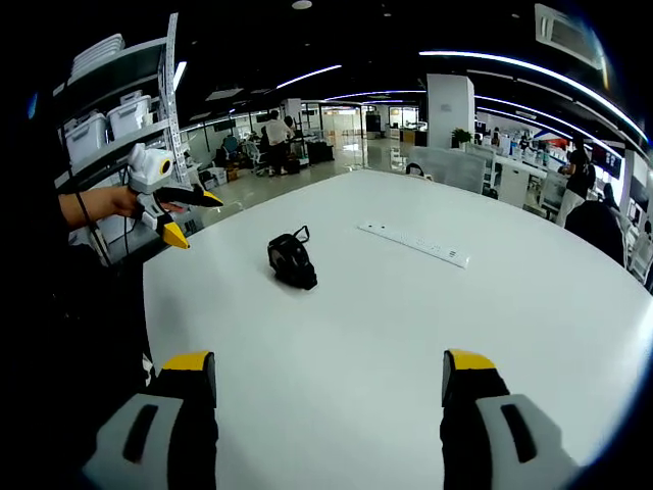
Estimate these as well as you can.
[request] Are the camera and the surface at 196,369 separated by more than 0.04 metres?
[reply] yes
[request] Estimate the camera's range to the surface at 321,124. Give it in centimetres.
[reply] 533.0 centimetres
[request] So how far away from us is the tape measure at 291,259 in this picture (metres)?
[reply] 0.367 metres
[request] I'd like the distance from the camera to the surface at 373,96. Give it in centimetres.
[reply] 490.6 centimetres
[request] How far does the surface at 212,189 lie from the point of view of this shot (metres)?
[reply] 4.128 metres
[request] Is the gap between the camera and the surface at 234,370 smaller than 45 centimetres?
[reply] yes
